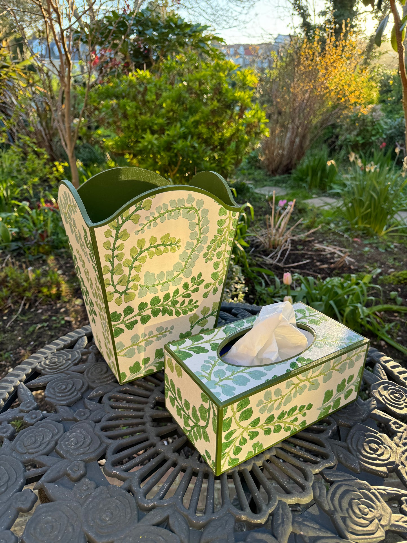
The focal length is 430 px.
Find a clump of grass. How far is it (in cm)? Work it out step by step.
Position in the image: (279, 230)
Opposite edges: (275, 263), (283, 200)
Size in pixels = sqrt((283 - 275)^2 + (263 - 200)^2) = 64 px
Physical size: about 21.6 cm
Distance = focal length * physical size / size in pixels = 430 * 21.6 / 64 = 145.1 cm
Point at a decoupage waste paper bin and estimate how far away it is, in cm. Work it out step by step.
Position in the image: (148, 260)
Opposite edges: (138, 377), (155, 174)
Size in pixels = sqrt((155 - 138)^2 + (377 - 174)^2) = 204 px
Physical size: about 28.8 cm
Distance = focal length * physical size / size in pixels = 430 * 28.8 / 204 = 60.7 cm
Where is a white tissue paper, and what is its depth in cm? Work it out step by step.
Position in the image: (270, 338)
Opposite edges: (226, 361), (295, 323)
Size in pixels = sqrt((295 - 226)^2 + (361 - 323)^2) = 79 px
Physical size: about 10.4 cm
Distance = focal length * physical size / size in pixels = 430 * 10.4 / 79 = 56.6 cm
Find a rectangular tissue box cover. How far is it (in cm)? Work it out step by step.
Position in the image: (259, 391)
Opposite edges: (171, 412), (365, 357)
Size in pixels = sqrt((365 - 171)^2 + (412 - 357)^2) = 202 px
Physical size: about 24.9 cm
Distance = focal length * physical size / size in pixels = 430 * 24.9 / 202 = 53.0 cm
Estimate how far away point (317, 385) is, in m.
0.551
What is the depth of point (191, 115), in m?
1.467
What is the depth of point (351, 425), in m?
0.589
